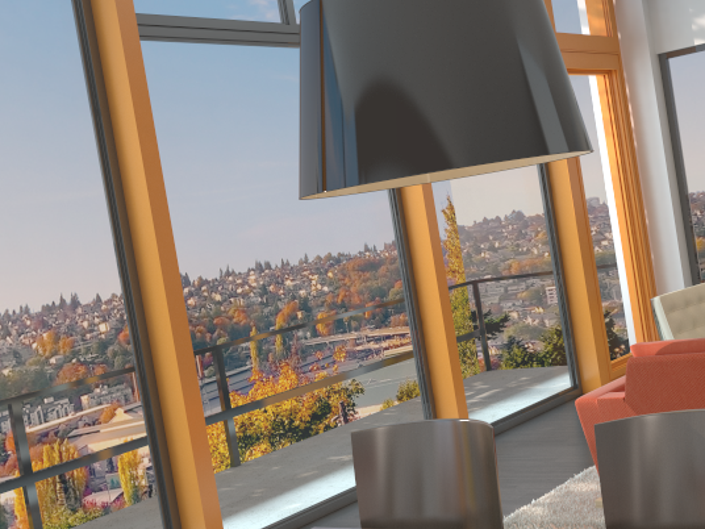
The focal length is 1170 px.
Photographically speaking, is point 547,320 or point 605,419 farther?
point 547,320

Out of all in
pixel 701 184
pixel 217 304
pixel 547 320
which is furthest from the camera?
pixel 701 184

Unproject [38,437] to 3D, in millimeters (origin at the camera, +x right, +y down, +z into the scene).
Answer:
(-1348, 745, 5092)

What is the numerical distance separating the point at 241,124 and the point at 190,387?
5.05 ft

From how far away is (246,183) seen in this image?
247 inches

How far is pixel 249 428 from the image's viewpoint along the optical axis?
6.09m

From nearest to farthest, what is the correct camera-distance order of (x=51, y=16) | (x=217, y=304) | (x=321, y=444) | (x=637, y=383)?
(x=637, y=383) < (x=51, y=16) < (x=217, y=304) < (x=321, y=444)

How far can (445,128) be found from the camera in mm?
1951

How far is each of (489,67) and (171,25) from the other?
13.8ft

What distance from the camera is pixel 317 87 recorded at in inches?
82.0

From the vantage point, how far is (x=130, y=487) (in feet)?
17.9

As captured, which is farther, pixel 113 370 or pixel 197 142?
pixel 197 142

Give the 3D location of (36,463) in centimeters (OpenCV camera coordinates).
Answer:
(-135, 85, 507)

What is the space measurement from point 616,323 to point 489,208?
185 centimetres

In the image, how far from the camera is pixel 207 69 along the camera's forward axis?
6137 mm

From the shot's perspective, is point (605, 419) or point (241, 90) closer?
point (605, 419)

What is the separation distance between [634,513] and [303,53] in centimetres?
142

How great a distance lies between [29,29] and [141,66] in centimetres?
52

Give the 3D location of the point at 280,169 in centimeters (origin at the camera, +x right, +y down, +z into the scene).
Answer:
(-39, -53, 650)

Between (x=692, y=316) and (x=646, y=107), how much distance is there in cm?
302

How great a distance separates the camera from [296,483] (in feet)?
20.7

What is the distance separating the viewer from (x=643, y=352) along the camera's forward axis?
16.2 feet

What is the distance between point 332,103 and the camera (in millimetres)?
2046
